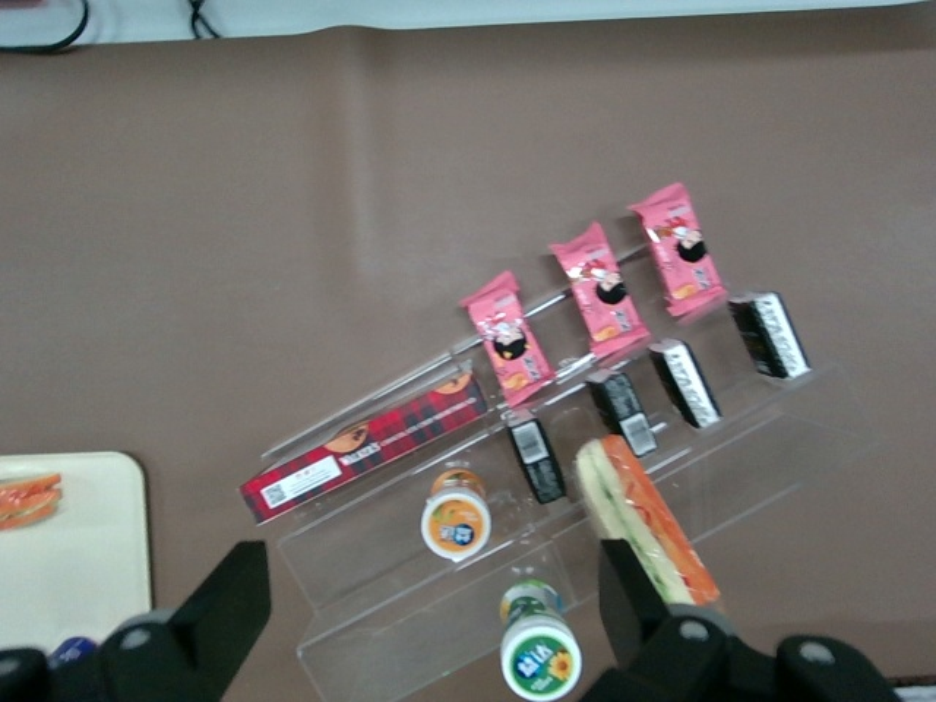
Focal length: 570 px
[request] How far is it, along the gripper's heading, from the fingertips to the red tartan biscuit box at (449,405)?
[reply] Approximately 0.348 meters
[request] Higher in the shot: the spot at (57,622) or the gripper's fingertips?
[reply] The gripper's fingertips
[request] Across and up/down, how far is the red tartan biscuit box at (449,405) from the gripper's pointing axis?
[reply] Left: 0.014 meters; down: 0.040 meters
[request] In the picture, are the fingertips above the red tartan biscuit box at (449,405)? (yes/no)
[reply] No
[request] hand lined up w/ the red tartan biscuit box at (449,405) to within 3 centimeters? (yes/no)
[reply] No
